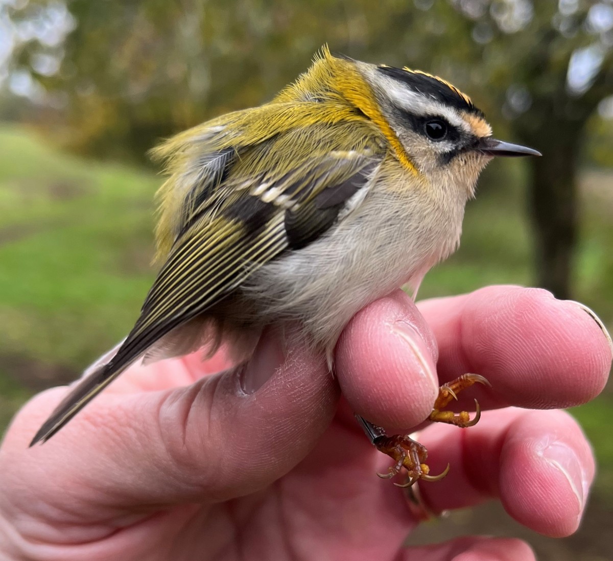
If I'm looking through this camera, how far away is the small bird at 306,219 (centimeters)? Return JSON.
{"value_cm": 9.9}

